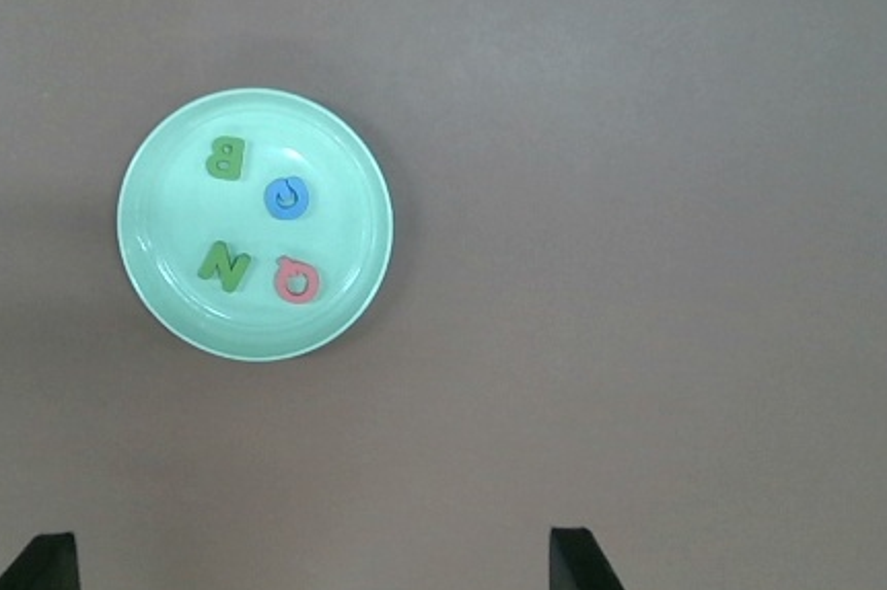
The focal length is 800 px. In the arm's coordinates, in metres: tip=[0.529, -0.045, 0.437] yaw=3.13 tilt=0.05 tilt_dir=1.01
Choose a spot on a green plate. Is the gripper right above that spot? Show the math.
Green plate: pixel (344, 220)
Where the gripper would land: (362, 240)
Gap right in the image ≈ -0.013 m
Gap up in the image ≈ 0.015 m
Image right, in the arm's axes = (cos(yaw), sin(yaw)) = (cos(3.13), sin(3.13)) = (-1.000, 0.012)
Image up, in the arm's axes = (-sin(yaw), cos(yaw)) = (-0.012, -1.000)
Move = gap right * image right + gap up * image up = -0.013 * (-1.000, 0.012) + 0.015 * (-0.012, -1.000) = (0.013, -0.015) m
Target = tip + move = (0.529, -0.045) + (0.013, -0.015) = (0.542, -0.060) m
Distance to move = sqrt(0.013^2 + (-0.015)^2) = 0.01985 m
Lined up (within 0.02 m)? 0.01985 < 0.02, so yes
